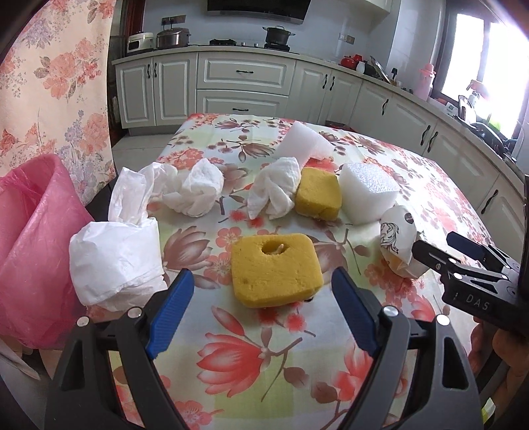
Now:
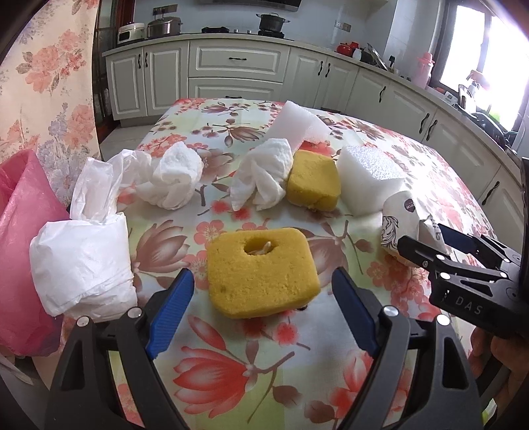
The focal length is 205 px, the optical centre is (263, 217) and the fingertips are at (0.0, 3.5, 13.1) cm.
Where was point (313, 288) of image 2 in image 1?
[318, 282]
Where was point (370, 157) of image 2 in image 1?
[368, 173]
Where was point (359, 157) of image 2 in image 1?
[358, 173]
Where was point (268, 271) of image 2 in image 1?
[282, 267]
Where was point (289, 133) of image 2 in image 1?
[297, 151]
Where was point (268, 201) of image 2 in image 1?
[279, 211]
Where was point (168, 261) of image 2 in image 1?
[194, 260]
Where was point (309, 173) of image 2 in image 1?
[315, 187]
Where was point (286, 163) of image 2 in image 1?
[295, 179]
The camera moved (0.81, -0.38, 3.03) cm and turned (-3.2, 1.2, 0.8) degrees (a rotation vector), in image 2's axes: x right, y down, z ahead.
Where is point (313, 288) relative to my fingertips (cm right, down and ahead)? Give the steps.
Match in image 1: (318, 282)
Lens distortion: small
Corrected for the turn = (318, 282) rotated by (3.2, -1.2, -0.8) degrees = (313, 269)
Parallax in y = 269 - 288 = -19 px
Pixels from centre = 269 - 217 = 52 px
Depth = (focal length * move down - pixels from centre * move ahead) / parallax = (205 * (-0.38) - 52 * 3.03) / (-19) = (-77.9 - 157.56) / (-19) = -235.46 / (-19) = 12.4 cm
Right of the camera ~ 3.2 cm
Down from the camera ~ 4.6 cm
From the fingertips = (right, down, depth) - fingertips = (3.2, 4.6, 12.4) - (0.0, 3.5, 13.1) = (3.2, 1.1, -0.7) cm
If I closed now, would that point be between the fingertips? maybe
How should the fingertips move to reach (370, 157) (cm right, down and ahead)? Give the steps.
Match in image 1: (368, 173)
Lens distortion: too large to triangulate
Depth ~ 19.1 cm
Right of the camera ~ 11.5 cm
Down from the camera ~ -6.4 cm
From the fingertips = (right, down, depth) - fingertips = (11.5, -6.4, 19.1) - (0.0, 3.5, 13.1) = (11.5, -9.9, 6.0) cm
If I closed now, would that point be between the fingertips? no
